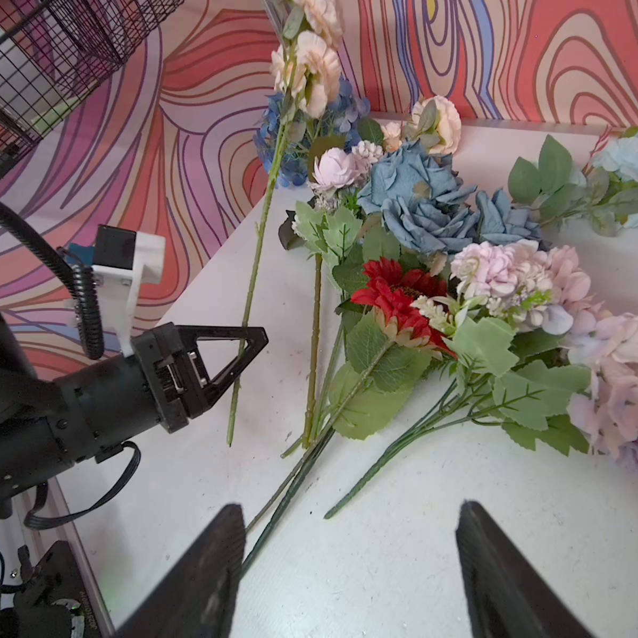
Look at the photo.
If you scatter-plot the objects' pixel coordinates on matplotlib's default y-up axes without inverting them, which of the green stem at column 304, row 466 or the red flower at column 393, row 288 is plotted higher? The green stem
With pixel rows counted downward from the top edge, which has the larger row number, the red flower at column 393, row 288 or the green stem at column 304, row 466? The green stem
